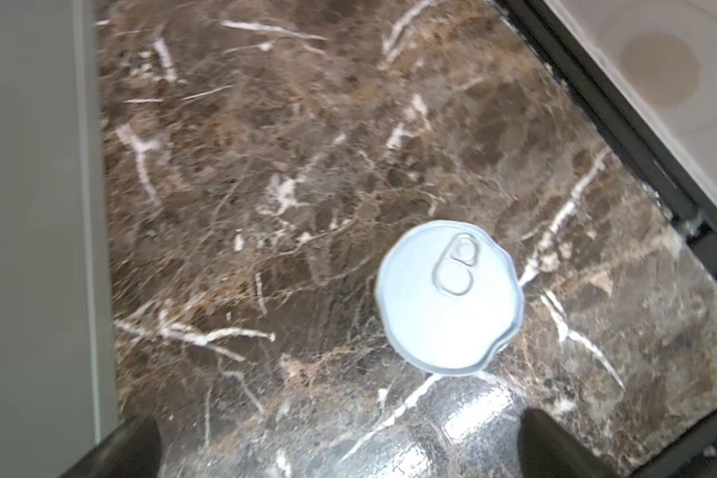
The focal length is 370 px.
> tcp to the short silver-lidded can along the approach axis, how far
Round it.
4 inches from the fingertips.
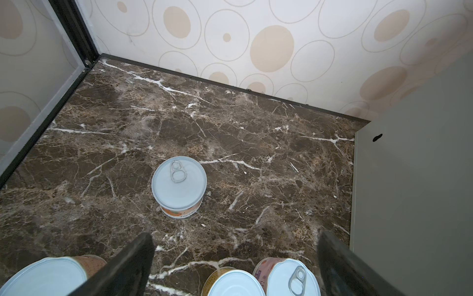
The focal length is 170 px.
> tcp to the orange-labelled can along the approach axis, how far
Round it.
5 inches from the fingertips.
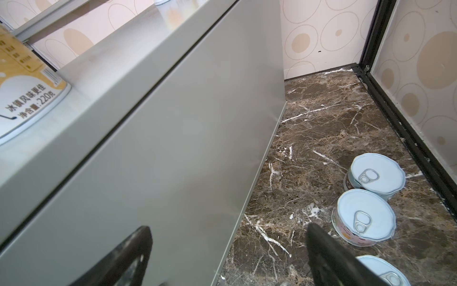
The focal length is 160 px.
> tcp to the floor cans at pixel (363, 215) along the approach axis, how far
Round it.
5 inches from the fingertips.
